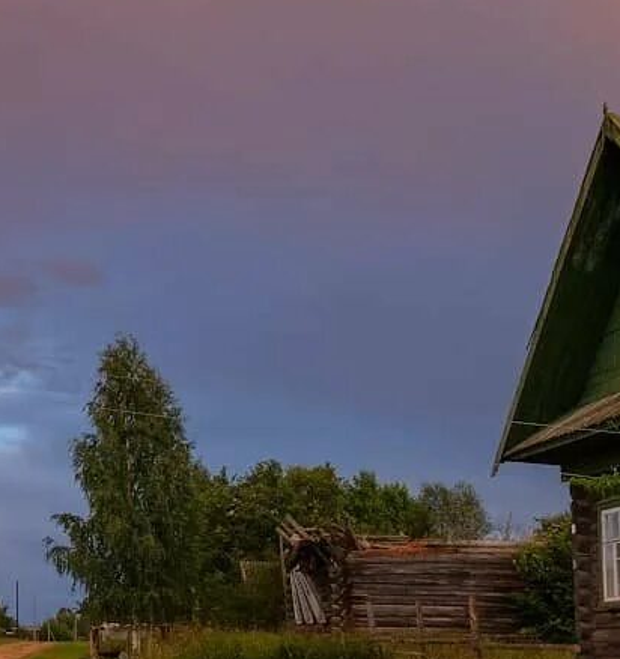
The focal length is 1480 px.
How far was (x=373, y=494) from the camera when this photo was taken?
262 ft

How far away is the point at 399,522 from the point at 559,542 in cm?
3896

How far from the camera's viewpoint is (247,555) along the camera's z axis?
7011 centimetres

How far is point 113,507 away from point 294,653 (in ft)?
50.3

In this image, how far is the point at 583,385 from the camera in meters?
22.4

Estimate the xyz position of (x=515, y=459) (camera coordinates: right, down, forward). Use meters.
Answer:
(3.11, 1.97, 22.44)

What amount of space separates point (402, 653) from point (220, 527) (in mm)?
43042

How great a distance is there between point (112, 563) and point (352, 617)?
8.24 m

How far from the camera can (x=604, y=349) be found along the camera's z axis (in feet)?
71.5

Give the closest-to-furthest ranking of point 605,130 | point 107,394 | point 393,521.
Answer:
point 605,130, point 107,394, point 393,521

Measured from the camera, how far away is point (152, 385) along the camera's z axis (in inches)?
1826

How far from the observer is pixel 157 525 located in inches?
1793

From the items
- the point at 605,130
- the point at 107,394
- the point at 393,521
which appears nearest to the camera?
the point at 605,130

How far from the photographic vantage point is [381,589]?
41.0 metres

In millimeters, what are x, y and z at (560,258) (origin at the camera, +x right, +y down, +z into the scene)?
(3564, -1016, 20909)

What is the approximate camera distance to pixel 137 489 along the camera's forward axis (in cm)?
4540

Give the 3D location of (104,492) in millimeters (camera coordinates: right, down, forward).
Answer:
(-6141, 4872, 44672)

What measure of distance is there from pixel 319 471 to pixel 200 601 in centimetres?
2693

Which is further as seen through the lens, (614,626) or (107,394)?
(107,394)

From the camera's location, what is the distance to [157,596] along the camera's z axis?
45.3 meters

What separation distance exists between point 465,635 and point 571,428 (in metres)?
19.4

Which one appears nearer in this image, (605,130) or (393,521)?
(605,130)
